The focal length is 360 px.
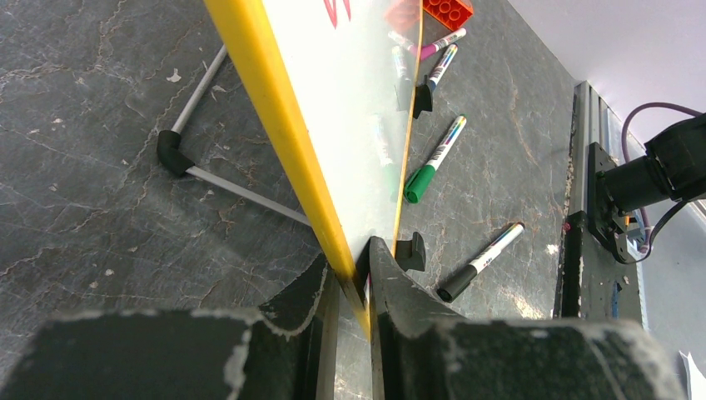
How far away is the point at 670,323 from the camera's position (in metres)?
0.462

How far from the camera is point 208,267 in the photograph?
0.594 ft

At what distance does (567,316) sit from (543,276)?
0.153 ft

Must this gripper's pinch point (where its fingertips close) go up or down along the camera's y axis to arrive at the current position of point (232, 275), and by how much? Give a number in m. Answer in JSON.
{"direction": "down", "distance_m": 0.020}

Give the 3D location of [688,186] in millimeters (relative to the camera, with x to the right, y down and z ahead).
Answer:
(376, -18, 408)

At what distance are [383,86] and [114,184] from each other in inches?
5.33

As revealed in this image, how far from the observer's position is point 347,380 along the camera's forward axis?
198 mm

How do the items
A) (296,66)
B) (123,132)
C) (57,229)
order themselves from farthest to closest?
1. (123,132)
2. (57,229)
3. (296,66)

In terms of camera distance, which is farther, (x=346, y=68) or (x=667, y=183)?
(x=667, y=183)

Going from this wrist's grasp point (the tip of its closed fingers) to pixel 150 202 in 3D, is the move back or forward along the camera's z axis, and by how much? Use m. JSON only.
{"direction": "forward", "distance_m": 0.028}

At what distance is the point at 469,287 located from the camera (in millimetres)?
282

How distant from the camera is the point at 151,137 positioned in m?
0.190

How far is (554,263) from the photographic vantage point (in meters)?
0.368

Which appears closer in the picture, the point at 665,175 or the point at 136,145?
the point at 136,145

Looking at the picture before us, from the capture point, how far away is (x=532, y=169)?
42.2 cm

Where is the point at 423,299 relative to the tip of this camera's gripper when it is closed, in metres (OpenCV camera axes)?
(0.017, 0.005, -0.064)

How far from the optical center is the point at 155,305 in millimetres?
162

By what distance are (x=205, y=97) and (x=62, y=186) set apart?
9.0 cm

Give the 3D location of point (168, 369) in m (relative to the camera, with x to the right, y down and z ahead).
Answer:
(-0.016, 0.014, 0.031)

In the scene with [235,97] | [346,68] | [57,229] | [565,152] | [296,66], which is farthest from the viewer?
[565,152]

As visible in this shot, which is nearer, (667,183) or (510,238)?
(510,238)

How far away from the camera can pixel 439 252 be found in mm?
278

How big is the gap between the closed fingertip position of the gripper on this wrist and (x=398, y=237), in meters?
0.116

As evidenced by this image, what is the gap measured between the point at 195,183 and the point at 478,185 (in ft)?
0.828

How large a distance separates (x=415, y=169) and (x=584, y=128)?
435mm

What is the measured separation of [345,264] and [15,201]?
0.147m

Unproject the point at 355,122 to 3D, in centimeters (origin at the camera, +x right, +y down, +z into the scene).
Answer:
(-0.1, -2.3, 10.6)
